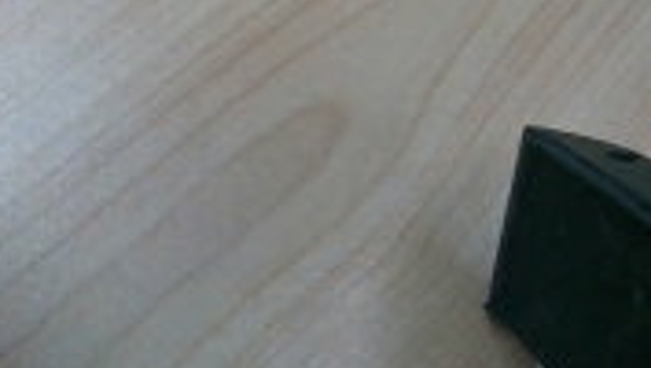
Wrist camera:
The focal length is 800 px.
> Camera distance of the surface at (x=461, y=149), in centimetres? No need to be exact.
12 centimetres
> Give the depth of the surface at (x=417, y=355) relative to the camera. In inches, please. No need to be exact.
4 inches
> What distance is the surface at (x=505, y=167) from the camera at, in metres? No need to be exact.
0.12 metres
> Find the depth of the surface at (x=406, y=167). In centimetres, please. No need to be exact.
12 centimetres
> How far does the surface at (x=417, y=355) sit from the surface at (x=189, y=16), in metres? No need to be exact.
0.06 metres
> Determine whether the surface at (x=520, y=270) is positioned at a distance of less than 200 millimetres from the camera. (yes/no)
yes
